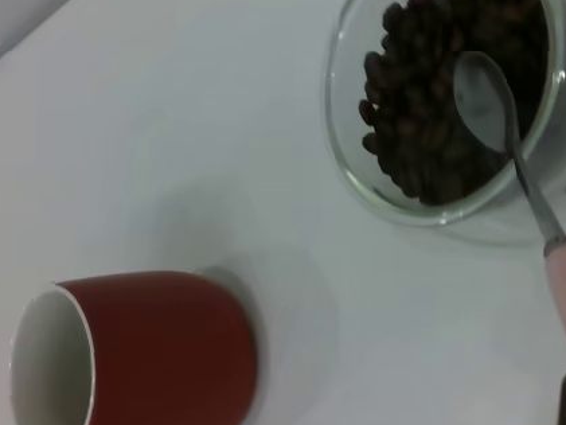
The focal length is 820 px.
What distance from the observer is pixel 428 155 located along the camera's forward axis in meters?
0.245

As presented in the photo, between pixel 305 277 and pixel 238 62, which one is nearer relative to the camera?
pixel 305 277

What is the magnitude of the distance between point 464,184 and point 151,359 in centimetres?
17.0

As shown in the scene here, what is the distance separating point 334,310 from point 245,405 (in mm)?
69

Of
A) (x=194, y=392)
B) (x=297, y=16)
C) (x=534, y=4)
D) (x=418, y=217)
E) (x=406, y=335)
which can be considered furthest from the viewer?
(x=297, y=16)

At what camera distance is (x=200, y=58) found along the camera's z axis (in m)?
0.448

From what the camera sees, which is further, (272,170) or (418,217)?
(272,170)

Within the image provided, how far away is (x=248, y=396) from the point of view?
15.36 inches

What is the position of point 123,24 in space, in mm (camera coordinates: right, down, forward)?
(-98, -115, 509)

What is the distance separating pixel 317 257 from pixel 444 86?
0.483 ft

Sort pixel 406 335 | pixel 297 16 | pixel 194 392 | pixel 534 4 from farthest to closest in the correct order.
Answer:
pixel 297 16, pixel 194 392, pixel 406 335, pixel 534 4

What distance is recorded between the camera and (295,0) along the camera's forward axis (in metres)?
0.396

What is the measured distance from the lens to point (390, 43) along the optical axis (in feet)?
0.838

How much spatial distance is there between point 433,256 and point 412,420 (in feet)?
0.218

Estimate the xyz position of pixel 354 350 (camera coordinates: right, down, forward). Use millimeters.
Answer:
(31, 59, 351)

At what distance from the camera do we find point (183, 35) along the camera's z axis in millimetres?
462

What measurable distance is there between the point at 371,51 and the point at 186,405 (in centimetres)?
18.3

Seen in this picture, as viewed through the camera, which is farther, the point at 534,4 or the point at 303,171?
the point at 303,171

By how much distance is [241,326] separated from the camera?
393 mm

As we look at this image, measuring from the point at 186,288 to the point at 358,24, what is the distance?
0.575ft

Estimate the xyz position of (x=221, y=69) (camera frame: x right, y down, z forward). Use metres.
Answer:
(-0.033, -0.076, 0.434)

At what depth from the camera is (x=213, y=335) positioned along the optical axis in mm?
375

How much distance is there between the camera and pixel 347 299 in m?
0.357
